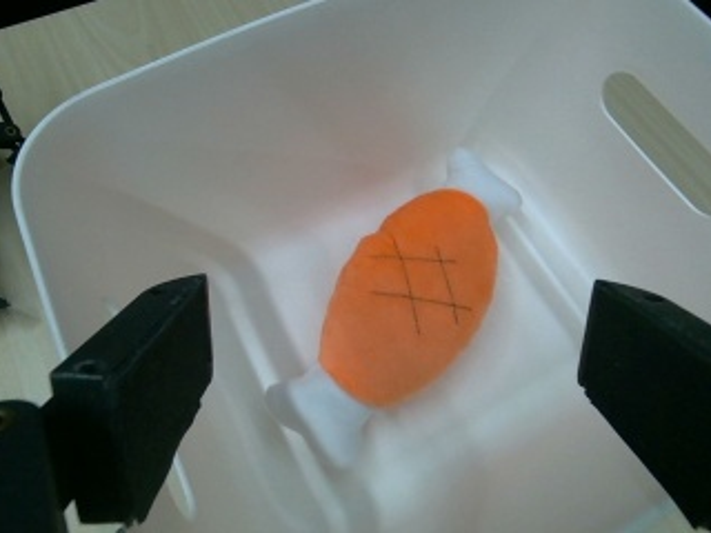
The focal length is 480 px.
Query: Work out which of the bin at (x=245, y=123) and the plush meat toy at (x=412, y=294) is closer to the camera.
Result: The bin
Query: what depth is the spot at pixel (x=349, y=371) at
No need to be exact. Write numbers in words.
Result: Twenty-three centimetres
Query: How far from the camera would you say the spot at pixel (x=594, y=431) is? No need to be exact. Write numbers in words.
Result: Twenty-seven centimetres
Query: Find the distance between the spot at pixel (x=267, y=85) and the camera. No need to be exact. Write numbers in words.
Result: Twenty centimetres
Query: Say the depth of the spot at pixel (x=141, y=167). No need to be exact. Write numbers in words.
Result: Nineteen centimetres
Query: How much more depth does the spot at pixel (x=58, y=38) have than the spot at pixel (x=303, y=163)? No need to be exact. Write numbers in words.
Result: Eleven centimetres
